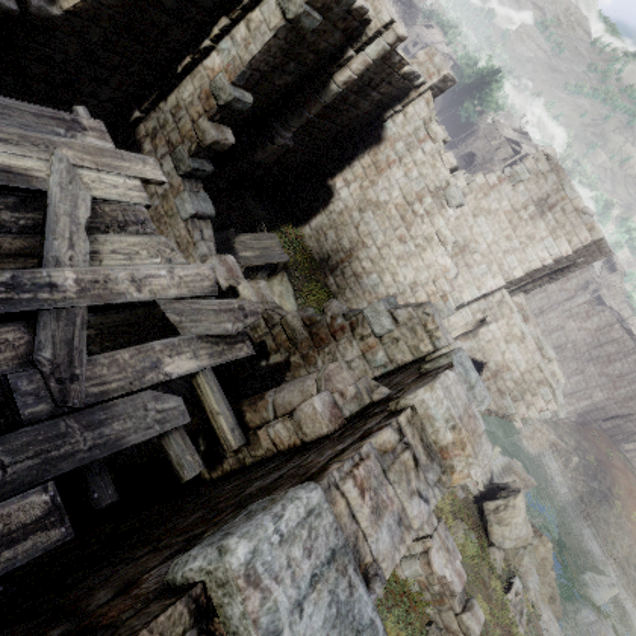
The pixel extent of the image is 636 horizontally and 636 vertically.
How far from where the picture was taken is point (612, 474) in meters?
44.6

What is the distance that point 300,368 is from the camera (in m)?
11.0

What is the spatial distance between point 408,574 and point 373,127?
1551cm

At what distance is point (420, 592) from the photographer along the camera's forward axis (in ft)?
47.9

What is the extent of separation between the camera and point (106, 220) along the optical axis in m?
4.77

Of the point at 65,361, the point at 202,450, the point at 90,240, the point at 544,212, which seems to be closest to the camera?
the point at 65,361

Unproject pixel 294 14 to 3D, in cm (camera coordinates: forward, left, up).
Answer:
(989, 49, 646)

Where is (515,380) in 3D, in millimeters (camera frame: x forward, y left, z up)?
(22335, -9024, -2782)

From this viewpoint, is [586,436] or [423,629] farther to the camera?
[586,436]

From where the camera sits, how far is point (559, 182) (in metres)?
20.2

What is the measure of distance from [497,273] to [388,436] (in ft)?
65.8

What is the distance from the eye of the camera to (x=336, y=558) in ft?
7.14

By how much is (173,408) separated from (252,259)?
12.3 meters

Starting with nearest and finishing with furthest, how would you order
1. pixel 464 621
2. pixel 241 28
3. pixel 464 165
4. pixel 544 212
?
1. pixel 241 28
2. pixel 464 621
3. pixel 544 212
4. pixel 464 165

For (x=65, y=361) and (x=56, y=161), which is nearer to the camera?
(x=65, y=361)

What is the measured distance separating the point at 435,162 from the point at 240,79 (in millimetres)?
9251

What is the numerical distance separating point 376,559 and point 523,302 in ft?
81.2

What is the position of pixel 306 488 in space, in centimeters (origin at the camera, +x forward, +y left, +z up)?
(225, 5, -76)

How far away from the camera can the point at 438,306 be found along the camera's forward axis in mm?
18501

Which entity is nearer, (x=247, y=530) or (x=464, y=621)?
(x=247, y=530)

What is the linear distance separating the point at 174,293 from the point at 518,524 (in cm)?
2007

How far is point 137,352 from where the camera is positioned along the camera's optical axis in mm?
4249

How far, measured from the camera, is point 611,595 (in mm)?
35205
